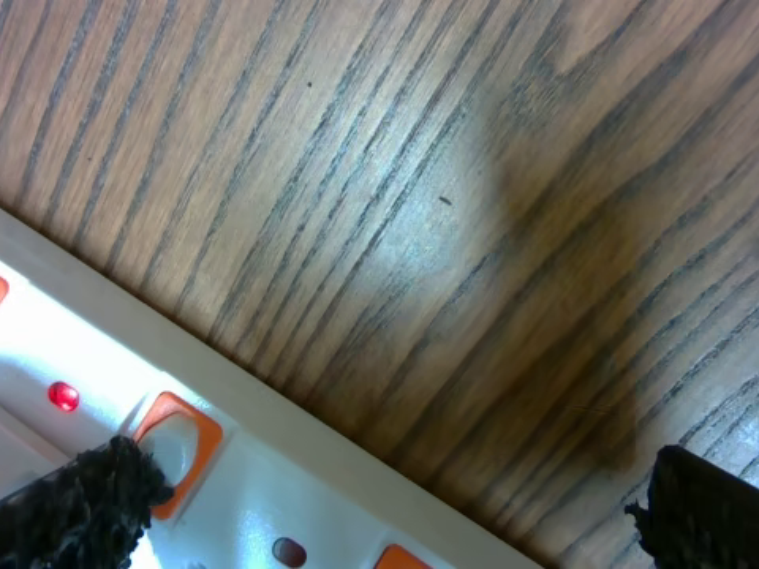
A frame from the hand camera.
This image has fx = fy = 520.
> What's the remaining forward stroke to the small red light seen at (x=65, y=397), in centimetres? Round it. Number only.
1
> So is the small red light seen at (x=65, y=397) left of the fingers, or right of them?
left
